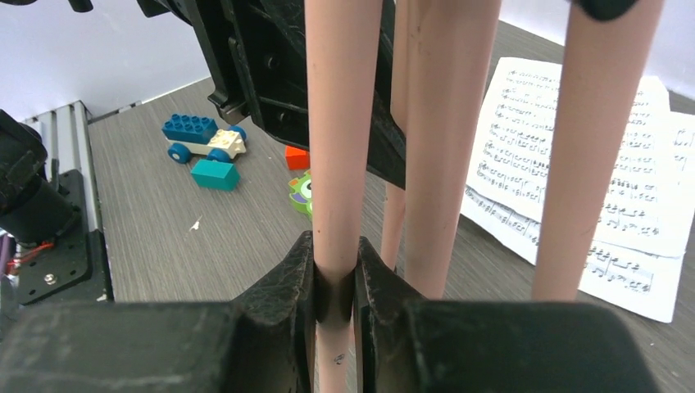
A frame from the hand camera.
Guess how far point (260, 201) is from the lens.
(A) 18.3 cm
(B) 12.1 cm
(C) 27.8 cm
(D) 42.0 cm
Answer: (D)
Could you estimate how far point (629, 237) is from the camera?
(A) 20.6 cm
(B) 33.1 cm
Answer: (B)
Quick one: point (183, 160) nearer the lens than point (56, 268)?
(A) No
(B) Yes
Answer: (A)
Estimate how far point (629, 237) lies from point (663, 99) in the physical scene.
(A) 70.0 cm
(B) 23.8 cm
(C) 40.8 cm
Answer: (B)
What's the depth to point (506, 173)?
(A) 65.6 cm
(B) 111.1 cm
(C) 38.8 cm
Answer: (C)
the depth at point (479, 280)?
(A) 32.3 cm
(B) 62.4 cm
Answer: (A)
What distance separates point (663, 99) from the camera?
(A) 44.2 cm
(B) 21.6 cm
Answer: (A)
